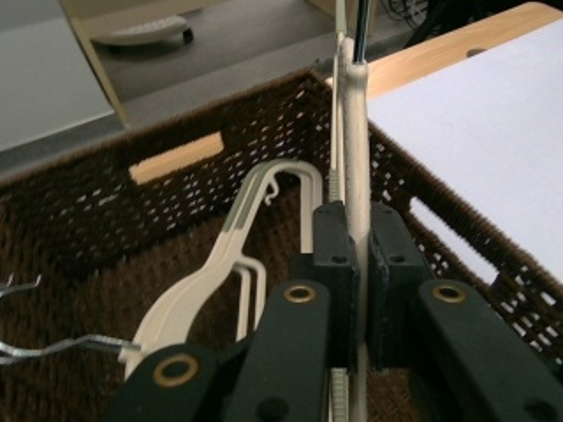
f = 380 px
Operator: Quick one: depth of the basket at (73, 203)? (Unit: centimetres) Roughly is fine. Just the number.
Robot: 30
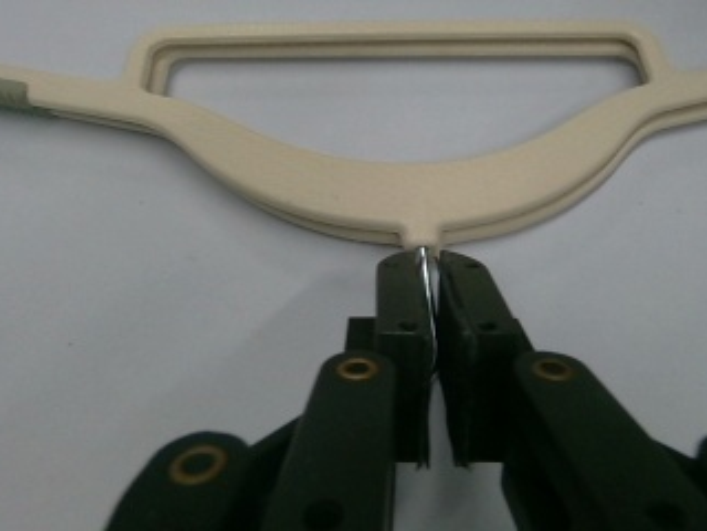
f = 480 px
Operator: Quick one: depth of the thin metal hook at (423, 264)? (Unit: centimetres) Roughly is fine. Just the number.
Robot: 10
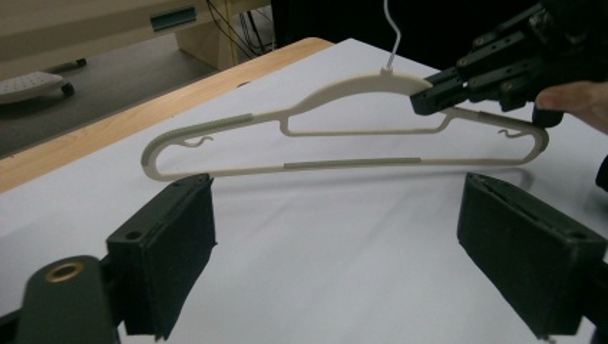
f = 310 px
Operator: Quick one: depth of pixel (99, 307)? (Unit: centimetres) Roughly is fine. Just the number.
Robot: 5
